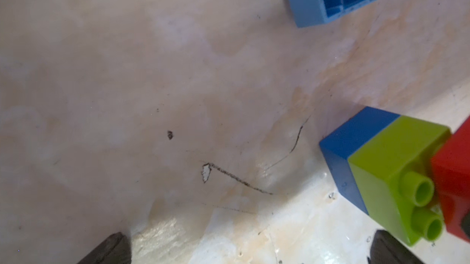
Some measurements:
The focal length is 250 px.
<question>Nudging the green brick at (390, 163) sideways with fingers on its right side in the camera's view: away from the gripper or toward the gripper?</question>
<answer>toward the gripper</answer>
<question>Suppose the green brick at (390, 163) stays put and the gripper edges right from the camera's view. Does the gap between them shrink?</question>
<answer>yes</answer>
